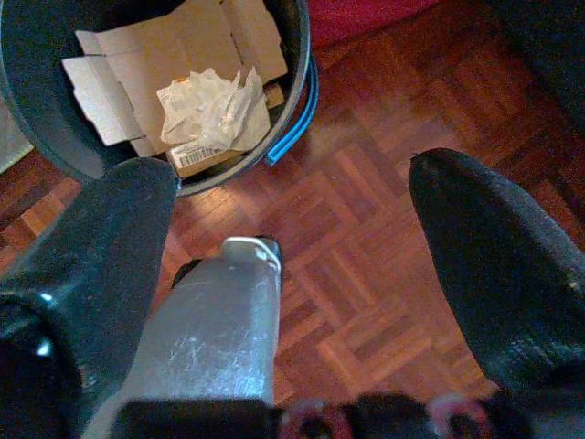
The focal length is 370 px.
**Question:** What's the range from the camera to the surface at (105,389)? (in m)
**Answer:** About 0.064m from the camera.

**Question:** What's the range from the camera to the surface at (385,89)? (in m)
**Answer:** About 0.603m from the camera.

**Question:** What's the range from the camera to the surface at (397,71)? (in m)
**Answer:** About 0.599m from the camera.

**Question:** What's the range from the camera to the surface at (331,53)? (in m)
**Answer:** About 0.598m from the camera.

**Question:** What's the range from the camera to the surface at (433,62)? (in m)
**Answer:** About 0.593m from the camera.

**Question:** What's the range from the camera to the surface at (99,122)? (in m)
**Answer:** About 0.429m from the camera.

